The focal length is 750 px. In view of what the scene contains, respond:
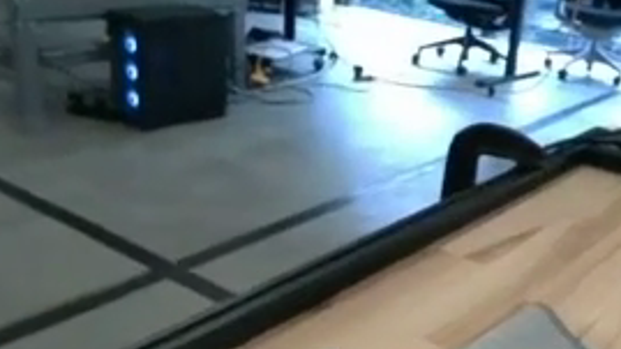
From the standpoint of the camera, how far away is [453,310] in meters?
0.484

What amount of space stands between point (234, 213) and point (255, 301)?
2447mm

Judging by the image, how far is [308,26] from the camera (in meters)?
5.809

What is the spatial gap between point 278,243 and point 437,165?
3.781 feet

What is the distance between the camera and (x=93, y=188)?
10.140 feet

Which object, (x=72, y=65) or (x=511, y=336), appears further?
(x=72, y=65)

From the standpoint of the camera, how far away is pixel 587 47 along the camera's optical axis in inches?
204.76

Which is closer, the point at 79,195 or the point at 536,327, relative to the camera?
the point at 536,327

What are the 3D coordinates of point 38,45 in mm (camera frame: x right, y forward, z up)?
(-1193, 3685, 565)

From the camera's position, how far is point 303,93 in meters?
4.585

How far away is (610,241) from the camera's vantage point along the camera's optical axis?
1.966 ft

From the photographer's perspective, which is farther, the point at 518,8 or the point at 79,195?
the point at 518,8

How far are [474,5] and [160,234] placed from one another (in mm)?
3495

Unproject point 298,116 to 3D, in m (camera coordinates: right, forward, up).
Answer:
(-0.045, 4.133, 0.302)

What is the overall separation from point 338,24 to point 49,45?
8.285 feet

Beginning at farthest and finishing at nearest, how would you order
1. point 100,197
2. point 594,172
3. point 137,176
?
point 137,176 → point 100,197 → point 594,172

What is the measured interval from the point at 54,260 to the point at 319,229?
0.881 meters

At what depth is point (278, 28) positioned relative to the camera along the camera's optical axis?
561.6cm

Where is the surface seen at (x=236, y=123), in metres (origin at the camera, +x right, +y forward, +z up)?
(-0.356, 3.985, 0.250)

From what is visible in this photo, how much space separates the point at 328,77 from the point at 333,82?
12.3 centimetres

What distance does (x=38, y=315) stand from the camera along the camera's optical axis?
2.172 meters

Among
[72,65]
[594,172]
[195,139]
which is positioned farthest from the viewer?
[72,65]

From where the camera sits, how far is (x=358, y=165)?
3477 millimetres
